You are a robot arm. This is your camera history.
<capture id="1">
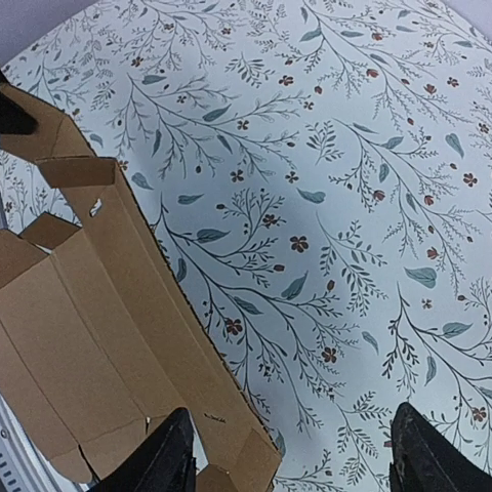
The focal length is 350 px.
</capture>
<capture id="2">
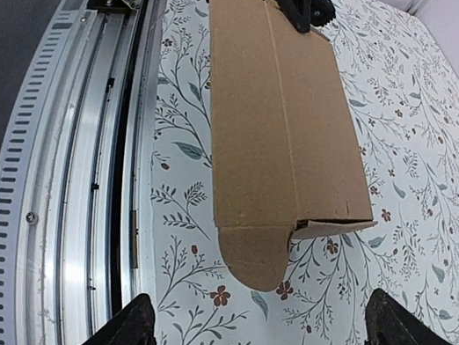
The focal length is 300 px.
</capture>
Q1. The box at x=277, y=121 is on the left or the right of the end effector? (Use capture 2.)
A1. Right

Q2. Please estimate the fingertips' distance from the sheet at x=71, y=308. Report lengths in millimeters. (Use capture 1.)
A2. Around 250 mm

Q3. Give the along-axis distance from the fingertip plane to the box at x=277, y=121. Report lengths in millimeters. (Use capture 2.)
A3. Around 105 mm

